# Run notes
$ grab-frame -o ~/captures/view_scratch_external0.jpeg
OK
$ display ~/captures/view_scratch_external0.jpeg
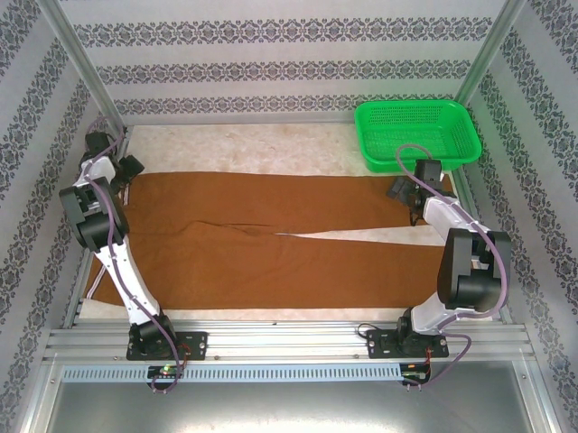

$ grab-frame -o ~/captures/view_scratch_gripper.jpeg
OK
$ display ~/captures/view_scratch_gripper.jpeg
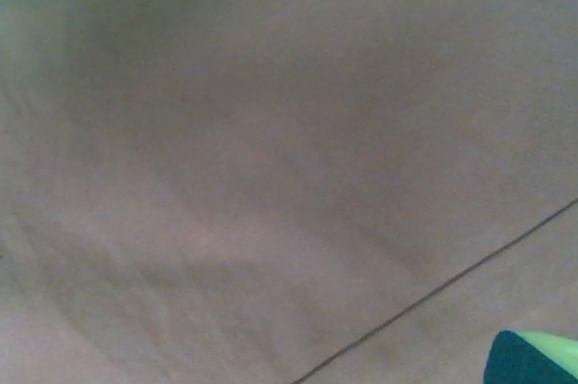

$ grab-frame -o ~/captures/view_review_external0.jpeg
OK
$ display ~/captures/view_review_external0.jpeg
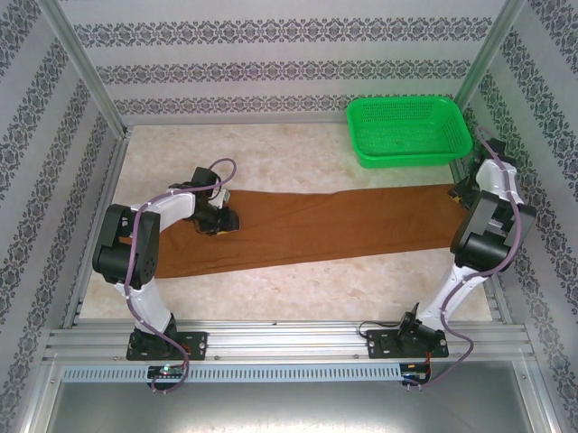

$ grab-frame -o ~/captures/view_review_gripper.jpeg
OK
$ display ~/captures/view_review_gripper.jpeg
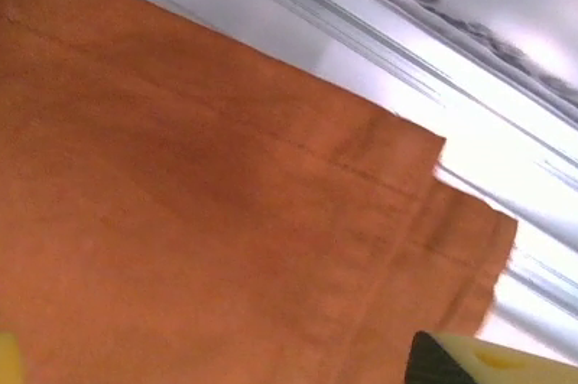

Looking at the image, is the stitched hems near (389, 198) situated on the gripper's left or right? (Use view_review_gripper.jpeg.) Right.
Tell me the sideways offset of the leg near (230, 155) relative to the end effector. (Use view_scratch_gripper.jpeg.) Right 0.4 cm.
